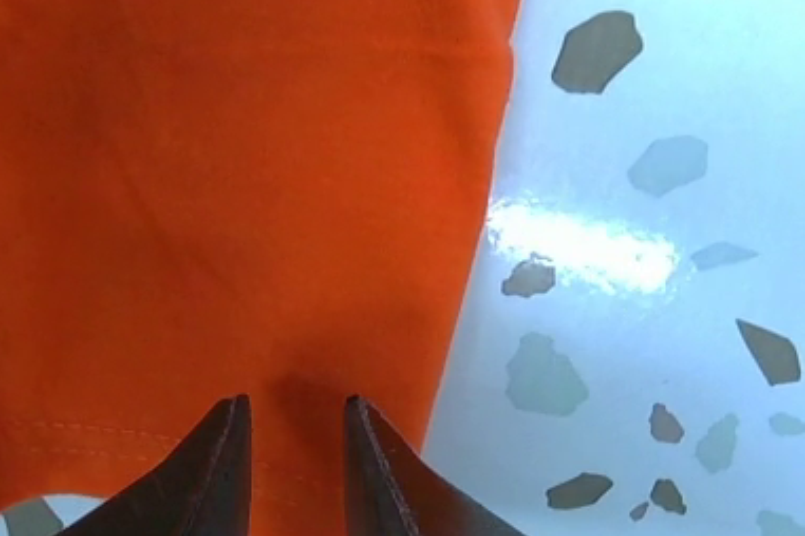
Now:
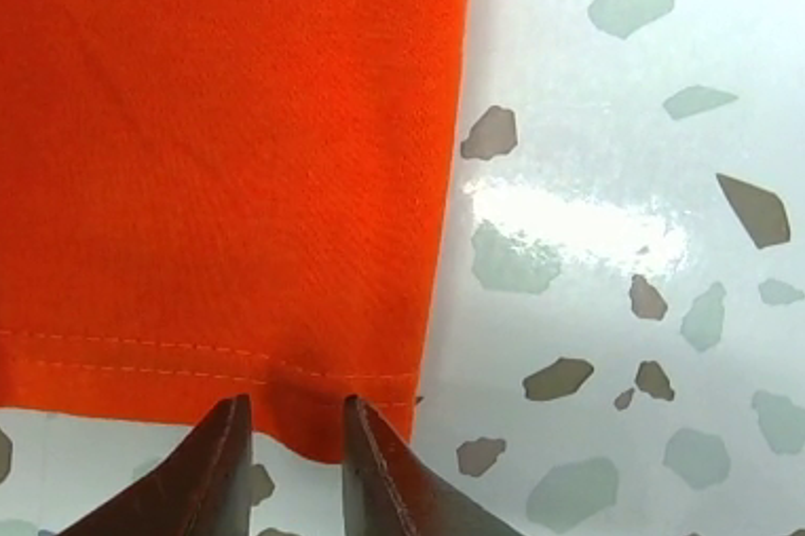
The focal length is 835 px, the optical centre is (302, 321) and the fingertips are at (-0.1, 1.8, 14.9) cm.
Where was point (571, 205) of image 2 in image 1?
[600, 339]
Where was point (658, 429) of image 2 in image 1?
out of view
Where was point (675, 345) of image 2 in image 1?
[689, 465]
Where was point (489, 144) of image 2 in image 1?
[529, 284]
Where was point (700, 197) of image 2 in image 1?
[720, 338]
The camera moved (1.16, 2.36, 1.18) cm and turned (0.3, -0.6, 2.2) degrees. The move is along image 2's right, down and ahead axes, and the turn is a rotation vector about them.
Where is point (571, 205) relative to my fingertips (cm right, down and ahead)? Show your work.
Match in image 1: (600, 339)
Lens distortion: small
Corrected for the turn = (600, 339) rotated by (-0.3, 0.6, -2.2) degrees = (610, 332)
Disparity in y = 332 - 205 = 127 px
Pixels from centre = 332 - 321 = 11 px
Depth = (focal length × move down - pixels from centre × move ahead) / disparity = (835 × 2.36 - 11 × 1.18) / 127 = (1970.6 - 12.98) / 127 = 1957.62 / 127 = 15.4 cm
Right of the camera = (x - centre x) × depth / focal length = (571 - 302) × 15.4 / 835 = 5.0 cm
Down from the camera = (y - centre y) × depth / focal length = (205 - 321) × 15.4 / 835 = -2.1 cm
Offset = (right, down, depth) - fingertips = (5.0, -2.1, 15.4) - (-0.1, 1.8, 14.9) = (5.1, -3.9, 0.5) cm
Is that point where the fingertips would close? no
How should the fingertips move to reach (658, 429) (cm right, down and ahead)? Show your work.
Match in image 1: out of view, so can't triangulate
Estimated depth ≈ 16.9 cm
Right of the camera = (x - centre x) × depth / focal length = (658 - 302) × 16.9 / 835 = 7.2 cm
Down from the camera = (y - centre y) × depth / focal length = (429 - 321) × 16.9 / 835 = 2.2 cm
Offset = (right, down, depth) - fingertips = (7.2, 2.2, 16.9) - (-0.1, 1.8, 14.9) = (7.3, 0.4, 2.0) cm
Is that point where the fingertips would close? no
